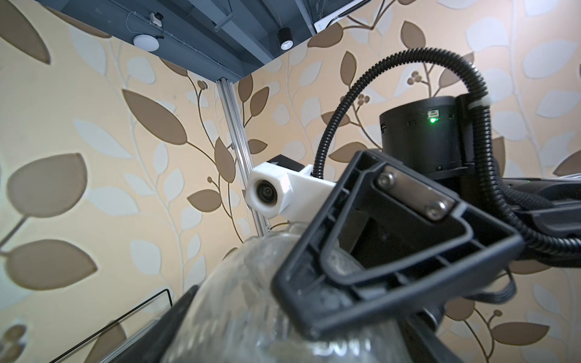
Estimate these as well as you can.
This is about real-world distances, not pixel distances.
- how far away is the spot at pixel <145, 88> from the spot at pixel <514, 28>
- It comes to 80.6 centimeters.
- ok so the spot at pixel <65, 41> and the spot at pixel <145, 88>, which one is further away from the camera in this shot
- The spot at pixel <145, 88> sits farther back.
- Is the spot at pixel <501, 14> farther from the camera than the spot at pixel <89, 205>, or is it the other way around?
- The spot at pixel <501, 14>.
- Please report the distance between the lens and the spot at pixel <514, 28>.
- It's about 42.8 centimeters away.
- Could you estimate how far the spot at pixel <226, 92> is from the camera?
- Roughly 68.7 centimeters.
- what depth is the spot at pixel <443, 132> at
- 13.9 centimeters.
